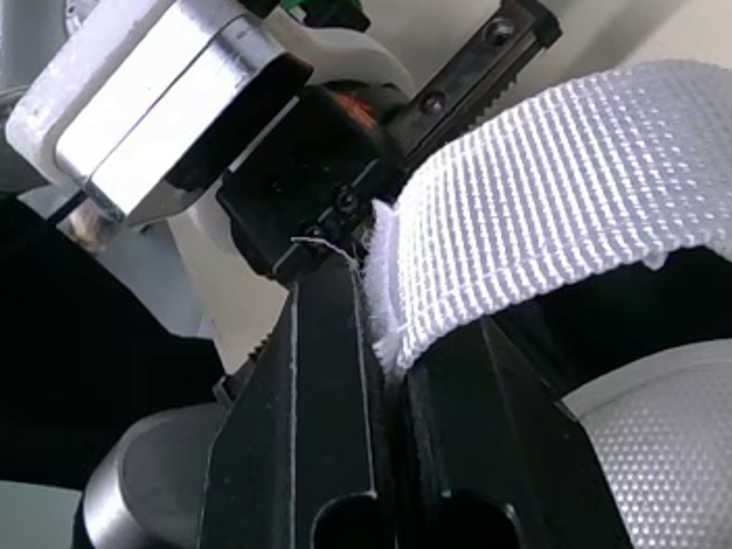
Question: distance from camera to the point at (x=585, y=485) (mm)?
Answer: about 66mm

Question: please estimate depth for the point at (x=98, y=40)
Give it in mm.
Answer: about 121mm

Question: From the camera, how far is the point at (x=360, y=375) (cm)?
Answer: about 7.1cm

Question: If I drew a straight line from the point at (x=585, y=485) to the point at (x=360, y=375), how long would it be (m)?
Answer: about 0.020m

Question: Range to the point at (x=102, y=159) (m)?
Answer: about 0.127m

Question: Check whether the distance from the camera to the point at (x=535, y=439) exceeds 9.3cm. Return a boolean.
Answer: false

